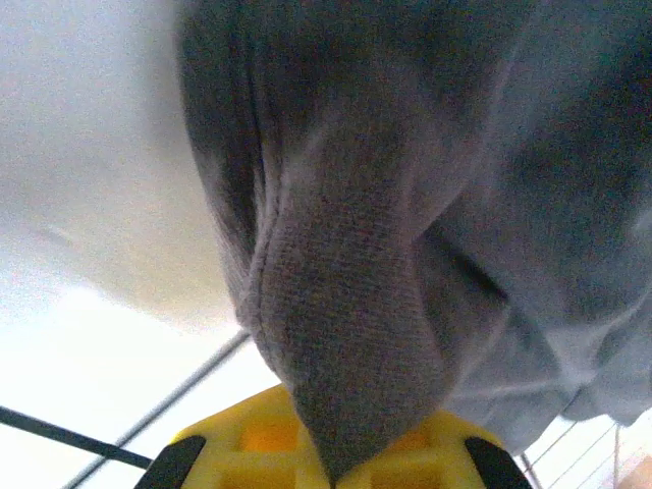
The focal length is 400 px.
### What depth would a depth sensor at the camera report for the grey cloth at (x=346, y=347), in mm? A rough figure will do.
~64 mm.

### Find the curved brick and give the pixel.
I don't see any curved brick in this image.

